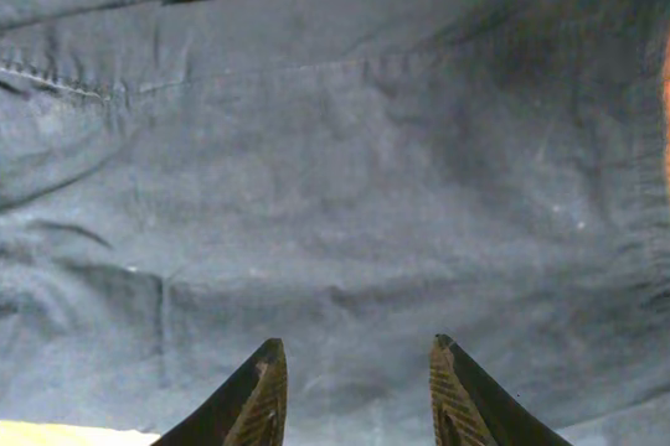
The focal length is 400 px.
Question: For alignment with the fabric at (349, 177), what lateral step should the arm take (m)? Tell me briefly.
Answer: 0.004m to the left, roughly.

Question: How much more must the gripper move forward for its fingers to be level with the fabric at (349, 177) (m)? Answer in a sentence.
Answer: That'd be 0.141m.

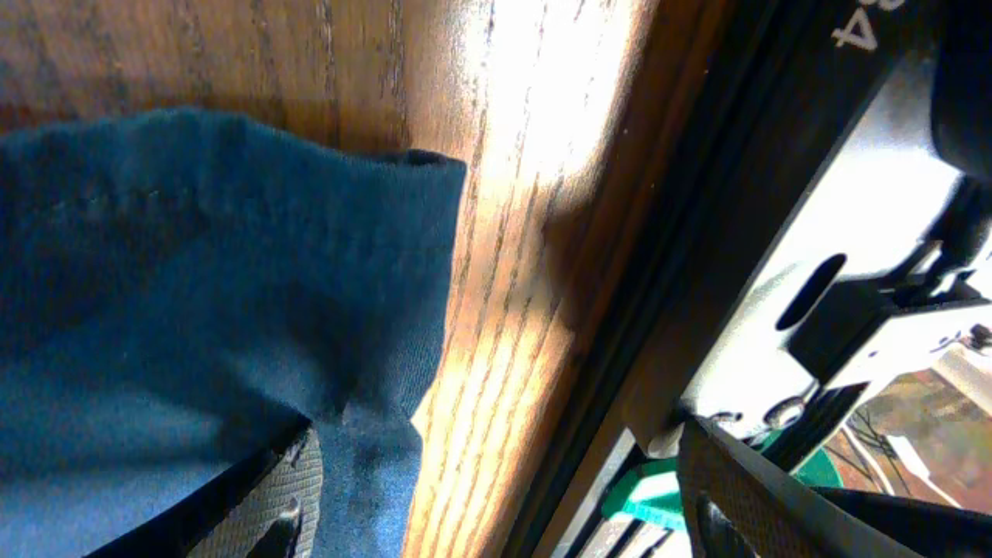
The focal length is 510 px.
Question: For alignment with the navy fabric at (225, 270), what lateral step should the arm take (m)? Tell me briefly.
Answer: 0.038m to the left, roughly.

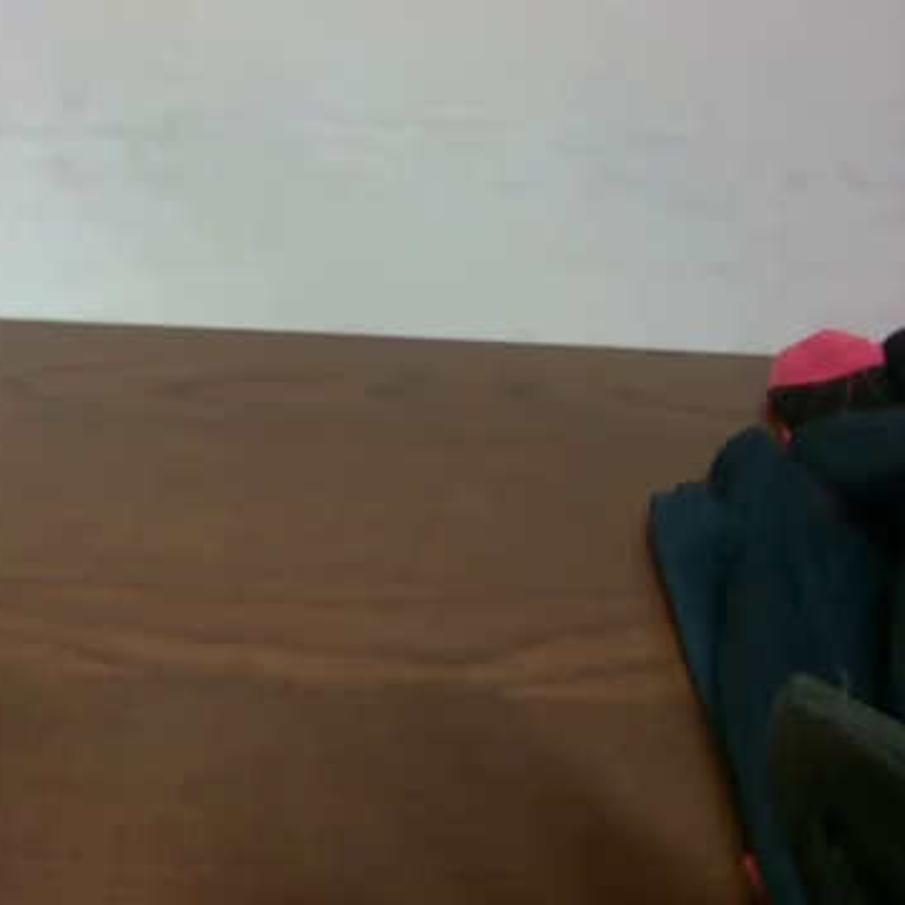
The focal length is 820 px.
Question: For alignment with the cloth at (825, 592), what lateral step should the arm take (m)? Tell me briefly.
Answer: 0.191m to the right, roughly.

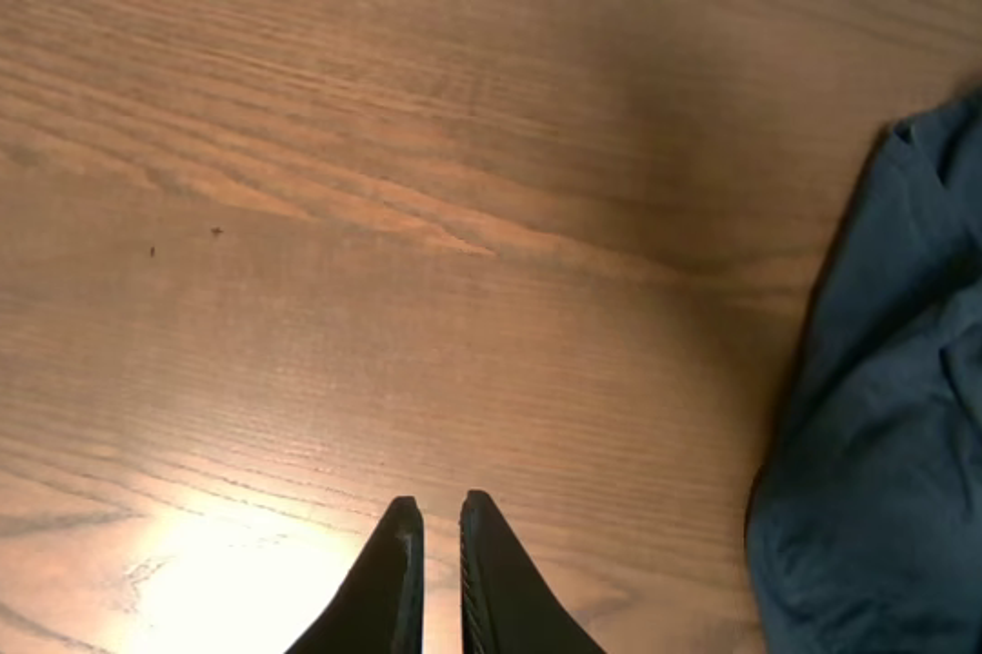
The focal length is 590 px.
Question: For alignment with the navy fabric at (884, 535), what lateral step should the arm take (m)? Tell me briefly.
Answer: 0.248m to the right, roughly.

